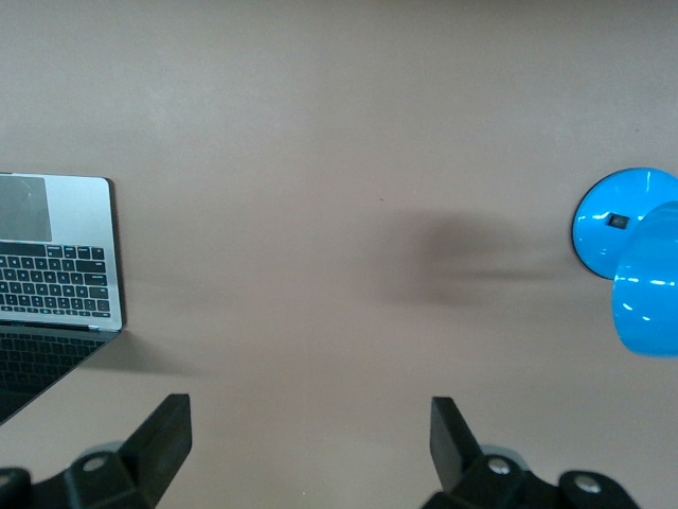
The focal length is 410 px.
Input: Pixel (534, 294) is how far from the camera, in centimeters? Number only.
Output: 53.6
Input: What depth would a depth sensor at the camera report for pixel (78, 276), in centimeters? Number only.
Output: 55.6
Input: Could you estimate how far pixel (74, 58) is from the camera, in centimeters? Number only.
Output: 49.5
Input: distance from camera to pixel (289, 126), in centimeters? Number only.
Output: 50.1
